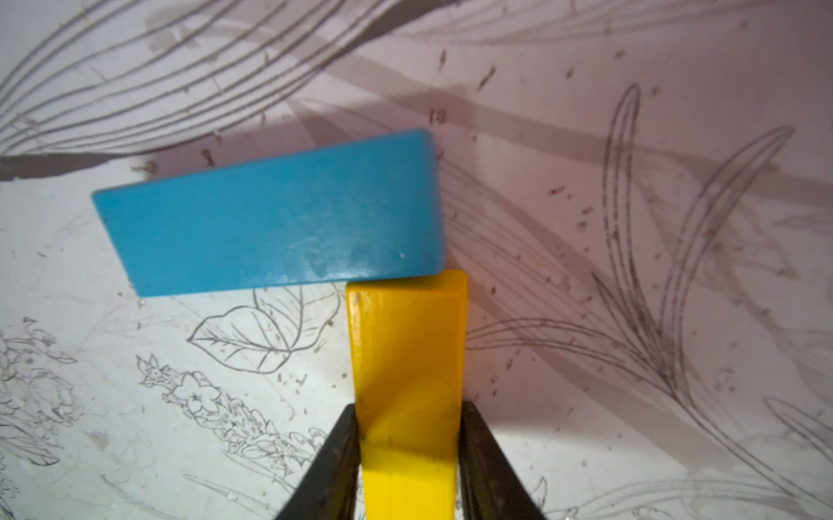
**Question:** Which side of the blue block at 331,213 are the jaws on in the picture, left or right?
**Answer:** right

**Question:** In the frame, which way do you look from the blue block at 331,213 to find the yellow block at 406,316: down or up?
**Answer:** down

